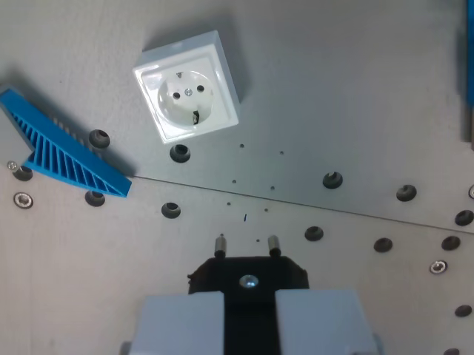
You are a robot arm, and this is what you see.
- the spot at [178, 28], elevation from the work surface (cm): 0
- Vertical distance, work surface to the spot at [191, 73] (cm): 5
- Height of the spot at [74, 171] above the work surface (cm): 3
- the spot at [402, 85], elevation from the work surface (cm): 0
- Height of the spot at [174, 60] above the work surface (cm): 5
